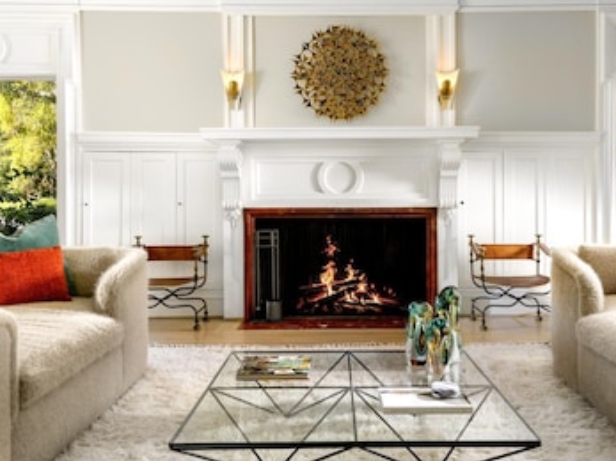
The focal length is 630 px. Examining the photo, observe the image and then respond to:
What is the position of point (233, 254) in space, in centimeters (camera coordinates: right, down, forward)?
(-55, 18, 480)

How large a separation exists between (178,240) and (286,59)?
163 cm

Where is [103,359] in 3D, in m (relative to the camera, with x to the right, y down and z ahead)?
(-0.86, 0.54, 2.74)

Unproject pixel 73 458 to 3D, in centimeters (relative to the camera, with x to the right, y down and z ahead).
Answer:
(-82, 80, 231)

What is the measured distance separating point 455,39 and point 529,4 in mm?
635

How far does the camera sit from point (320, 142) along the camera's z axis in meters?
4.71

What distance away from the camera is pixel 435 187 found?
186 inches

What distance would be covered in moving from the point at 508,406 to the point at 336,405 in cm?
56

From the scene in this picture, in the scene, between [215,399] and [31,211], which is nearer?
[215,399]

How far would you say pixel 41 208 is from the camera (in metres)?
5.16

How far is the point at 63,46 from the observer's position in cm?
493

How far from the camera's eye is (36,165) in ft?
16.9

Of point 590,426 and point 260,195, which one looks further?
point 260,195

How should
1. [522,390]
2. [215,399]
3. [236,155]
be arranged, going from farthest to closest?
[236,155] → [522,390] → [215,399]

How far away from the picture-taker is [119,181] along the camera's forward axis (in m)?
4.94

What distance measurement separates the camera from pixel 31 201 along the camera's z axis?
5158 mm

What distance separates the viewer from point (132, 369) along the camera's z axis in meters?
3.10

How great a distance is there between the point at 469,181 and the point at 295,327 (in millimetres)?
1736

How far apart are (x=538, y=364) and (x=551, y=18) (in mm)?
2802

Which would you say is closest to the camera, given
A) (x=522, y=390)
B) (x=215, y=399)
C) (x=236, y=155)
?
(x=215, y=399)

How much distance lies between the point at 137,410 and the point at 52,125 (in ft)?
10.2

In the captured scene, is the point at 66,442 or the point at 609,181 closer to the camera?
the point at 66,442

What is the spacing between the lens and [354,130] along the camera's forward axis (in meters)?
4.57
